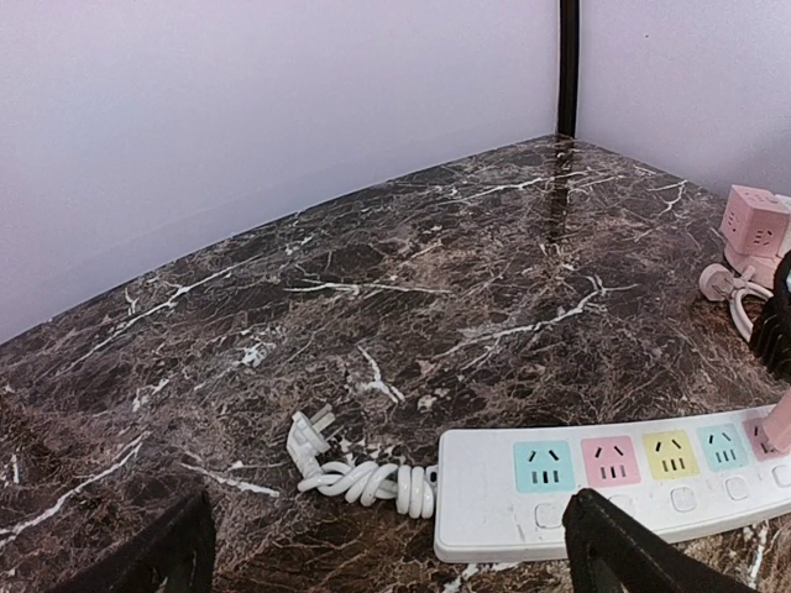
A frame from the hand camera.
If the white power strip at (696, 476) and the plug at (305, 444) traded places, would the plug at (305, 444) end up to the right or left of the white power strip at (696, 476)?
Right.
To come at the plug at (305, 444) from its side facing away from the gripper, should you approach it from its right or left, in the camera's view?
Left.
